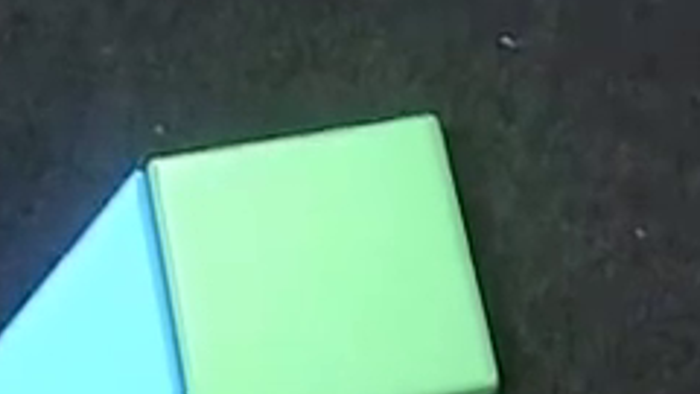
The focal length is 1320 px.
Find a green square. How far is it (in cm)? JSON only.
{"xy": [331, 316], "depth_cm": 15.2}
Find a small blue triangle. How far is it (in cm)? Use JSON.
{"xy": [77, 383], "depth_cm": 14.8}
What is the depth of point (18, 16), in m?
0.17
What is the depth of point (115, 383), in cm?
14.8
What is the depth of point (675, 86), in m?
0.17
